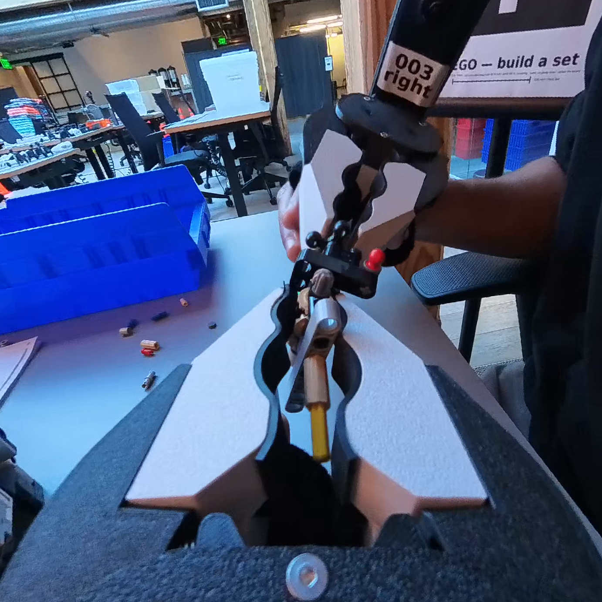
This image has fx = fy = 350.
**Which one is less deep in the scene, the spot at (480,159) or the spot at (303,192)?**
the spot at (303,192)

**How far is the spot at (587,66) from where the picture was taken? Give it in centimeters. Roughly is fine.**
around 30 centimeters

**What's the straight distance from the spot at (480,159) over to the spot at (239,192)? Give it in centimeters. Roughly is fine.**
around 221 centimeters

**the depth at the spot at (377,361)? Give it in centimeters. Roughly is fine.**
around 10 centimeters

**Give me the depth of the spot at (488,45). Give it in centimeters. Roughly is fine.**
around 47 centimeters

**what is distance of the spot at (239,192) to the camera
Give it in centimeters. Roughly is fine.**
around 289 centimeters

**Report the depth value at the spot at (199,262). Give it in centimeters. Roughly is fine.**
around 39 centimeters

